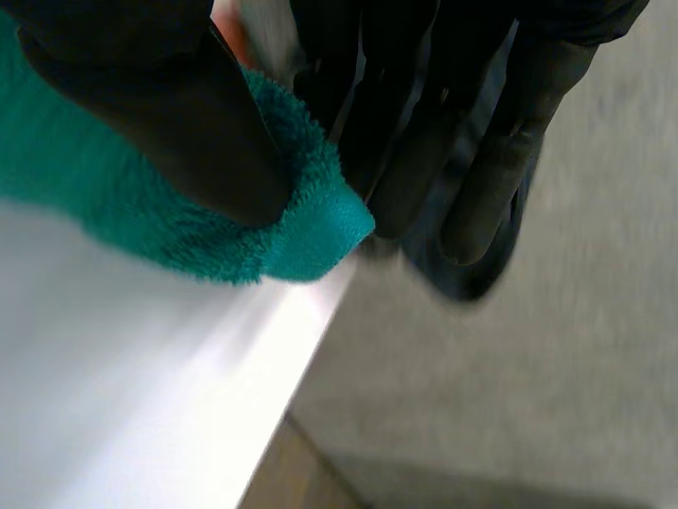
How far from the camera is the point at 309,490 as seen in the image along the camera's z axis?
1161mm

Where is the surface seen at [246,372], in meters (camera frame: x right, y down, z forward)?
(-0.046, 0.063, 0.217)

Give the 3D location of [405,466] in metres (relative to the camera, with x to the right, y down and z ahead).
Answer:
(0.192, 0.591, 1.142)

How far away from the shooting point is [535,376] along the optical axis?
2.742 feet

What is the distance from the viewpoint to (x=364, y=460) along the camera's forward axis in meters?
1.191

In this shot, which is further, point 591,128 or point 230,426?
point 591,128

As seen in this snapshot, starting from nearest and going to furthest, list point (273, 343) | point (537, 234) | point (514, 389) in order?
point (273, 343) → point (537, 234) → point (514, 389)

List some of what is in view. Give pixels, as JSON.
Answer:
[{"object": "towel", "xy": [307, 228]}]

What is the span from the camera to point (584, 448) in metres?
0.893

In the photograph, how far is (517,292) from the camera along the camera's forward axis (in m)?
0.751

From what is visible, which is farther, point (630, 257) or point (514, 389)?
point (514, 389)

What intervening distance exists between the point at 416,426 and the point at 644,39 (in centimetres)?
89.1

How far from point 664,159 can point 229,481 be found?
67.5 cm

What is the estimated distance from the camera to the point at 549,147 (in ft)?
2.007

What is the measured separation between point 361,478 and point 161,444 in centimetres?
124.9

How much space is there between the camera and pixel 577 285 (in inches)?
27.89

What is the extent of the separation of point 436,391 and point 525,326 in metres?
0.276

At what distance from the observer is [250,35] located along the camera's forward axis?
9.49 inches
